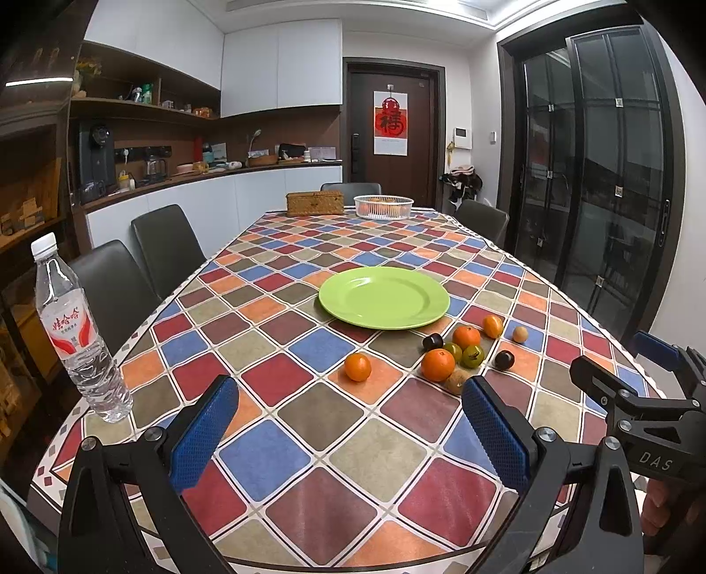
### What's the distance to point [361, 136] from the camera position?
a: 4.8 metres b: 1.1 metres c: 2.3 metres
c

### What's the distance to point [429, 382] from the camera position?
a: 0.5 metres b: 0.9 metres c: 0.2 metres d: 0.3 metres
d

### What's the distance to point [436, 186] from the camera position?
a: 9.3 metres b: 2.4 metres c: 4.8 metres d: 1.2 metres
b

